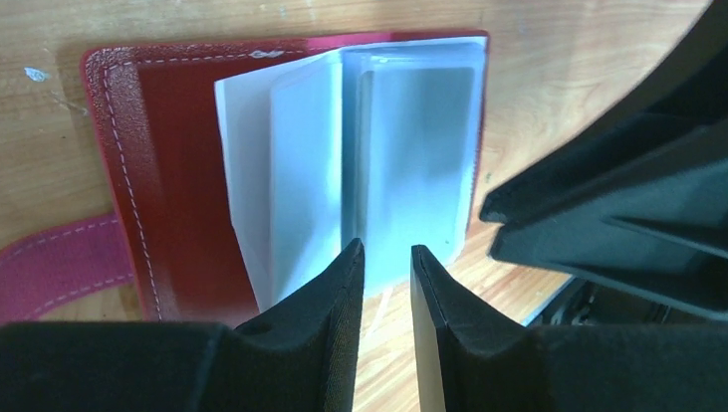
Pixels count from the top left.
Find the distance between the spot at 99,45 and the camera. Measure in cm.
10.2 cm.
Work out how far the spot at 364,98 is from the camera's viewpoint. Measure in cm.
14.2 cm.
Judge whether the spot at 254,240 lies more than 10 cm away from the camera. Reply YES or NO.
YES.
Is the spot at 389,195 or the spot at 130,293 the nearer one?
The spot at 130,293.
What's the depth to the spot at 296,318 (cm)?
8.3 cm.
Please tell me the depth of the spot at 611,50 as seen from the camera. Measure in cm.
30.3 cm.
